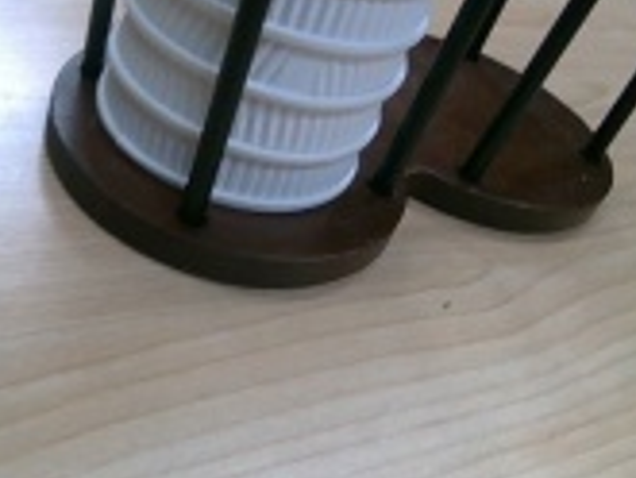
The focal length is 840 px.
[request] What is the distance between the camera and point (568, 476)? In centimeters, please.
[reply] roughly 20.9cm
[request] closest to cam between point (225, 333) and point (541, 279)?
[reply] point (225, 333)
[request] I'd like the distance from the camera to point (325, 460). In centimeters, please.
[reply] roughly 18.5cm
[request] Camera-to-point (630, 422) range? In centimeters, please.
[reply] roughly 23.1cm
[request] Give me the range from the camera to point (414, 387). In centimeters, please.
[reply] roughly 21.2cm
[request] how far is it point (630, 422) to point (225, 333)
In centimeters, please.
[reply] roughly 10.7cm
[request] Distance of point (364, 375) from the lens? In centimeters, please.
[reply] roughly 20.8cm
